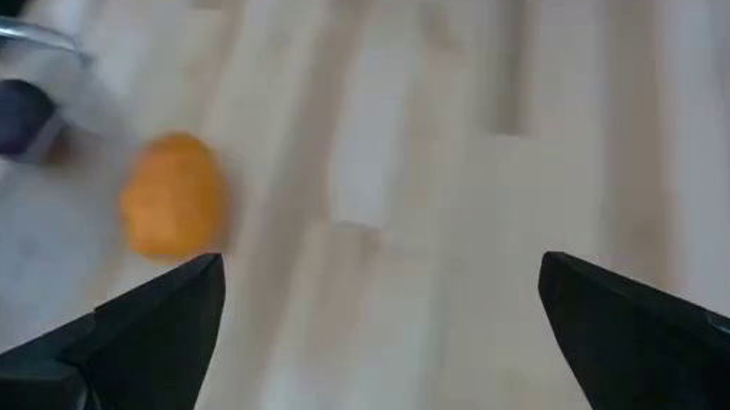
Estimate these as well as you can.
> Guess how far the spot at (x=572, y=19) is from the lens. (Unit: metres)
approximately 0.354m
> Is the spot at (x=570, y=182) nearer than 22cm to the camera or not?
no
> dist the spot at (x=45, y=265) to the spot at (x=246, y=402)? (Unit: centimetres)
approximately 18.7cm
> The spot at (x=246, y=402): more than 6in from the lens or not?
yes
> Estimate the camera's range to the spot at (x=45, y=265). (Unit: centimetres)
approximately 32.4cm
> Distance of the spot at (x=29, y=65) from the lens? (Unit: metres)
approximately 0.412m
